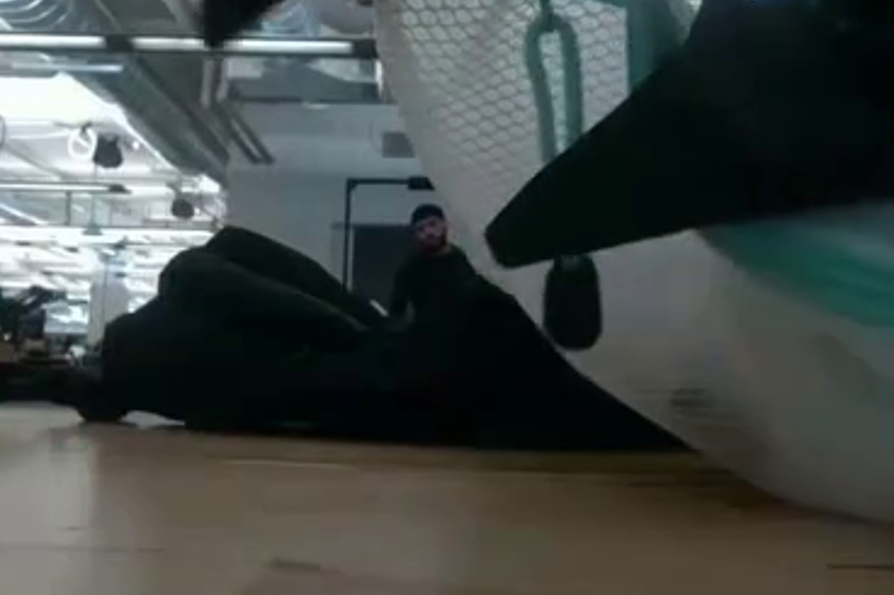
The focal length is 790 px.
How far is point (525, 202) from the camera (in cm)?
16.3
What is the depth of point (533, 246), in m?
0.157
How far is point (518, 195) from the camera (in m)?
0.166
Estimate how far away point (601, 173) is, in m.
0.156
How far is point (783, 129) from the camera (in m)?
0.138
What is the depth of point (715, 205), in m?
0.143
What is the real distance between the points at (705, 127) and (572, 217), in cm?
2.9
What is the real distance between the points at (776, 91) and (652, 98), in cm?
2.4
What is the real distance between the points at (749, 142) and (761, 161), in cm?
0.5
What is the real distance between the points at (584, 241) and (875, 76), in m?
0.057
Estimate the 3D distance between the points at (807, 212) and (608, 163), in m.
0.037
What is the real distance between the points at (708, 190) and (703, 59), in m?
0.033
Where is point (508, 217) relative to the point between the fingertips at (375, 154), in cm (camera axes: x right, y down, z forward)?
2.6, 0.9, 2.0
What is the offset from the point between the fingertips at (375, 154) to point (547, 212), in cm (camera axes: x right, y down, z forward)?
3.3, 0.9, 1.4
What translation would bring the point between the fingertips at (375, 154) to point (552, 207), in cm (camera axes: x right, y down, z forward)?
3.4, 0.8, 1.3
